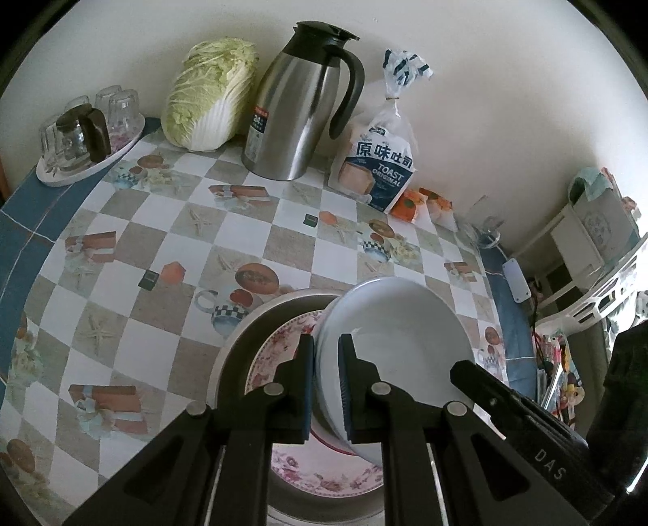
deeper of the spot at pixel [321, 474] and the spot at pixel [190, 134]: The spot at pixel [190, 134]
depth gap the spot at pixel [124, 257] vs the spot at pixel [325, 420]: 13 centimetres
the spot at pixel [116, 306]-the spot at pixel [520, 217] closer to camera: The spot at pixel [116, 306]
the spot at pixel [520, 217] → the spot at pixel [124, 257] length: 89 centimetres
depth at the spot at pixel [285, 343]: 22 centimetres
